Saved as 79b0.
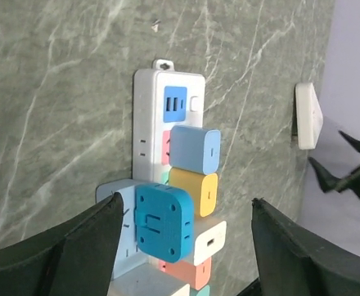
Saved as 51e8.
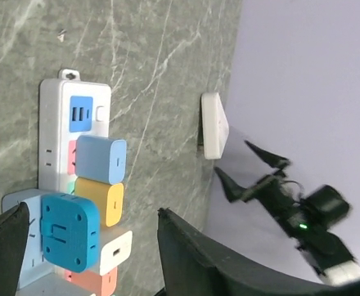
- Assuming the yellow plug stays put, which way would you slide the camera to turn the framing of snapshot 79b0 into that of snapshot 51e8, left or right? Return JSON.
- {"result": "right"}
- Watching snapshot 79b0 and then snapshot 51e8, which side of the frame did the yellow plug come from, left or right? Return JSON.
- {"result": "right"}
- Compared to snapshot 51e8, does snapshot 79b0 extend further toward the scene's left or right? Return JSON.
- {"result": "left"}
